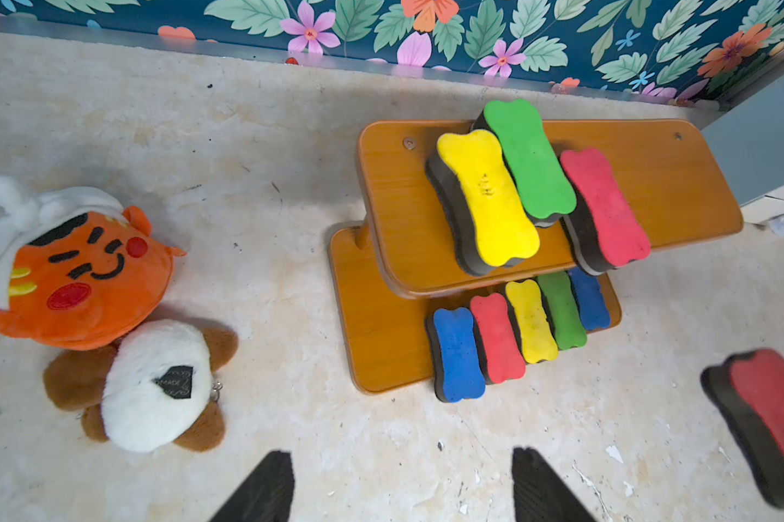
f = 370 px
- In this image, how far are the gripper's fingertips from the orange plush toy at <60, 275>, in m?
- Around 0.232 metres, I'd say.
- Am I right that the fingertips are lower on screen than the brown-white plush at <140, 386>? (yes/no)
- Yes.
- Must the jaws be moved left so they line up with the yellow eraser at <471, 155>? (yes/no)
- No
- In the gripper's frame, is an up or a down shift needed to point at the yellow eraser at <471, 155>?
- Go up.
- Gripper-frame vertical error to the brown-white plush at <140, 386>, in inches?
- Move 3.0 inches down.
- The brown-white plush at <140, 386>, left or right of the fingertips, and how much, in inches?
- Estimate: 6.4 inches to the left.
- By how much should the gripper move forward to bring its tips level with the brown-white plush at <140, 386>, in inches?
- 4.1 inches or so.
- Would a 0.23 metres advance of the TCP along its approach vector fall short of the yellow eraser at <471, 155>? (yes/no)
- No
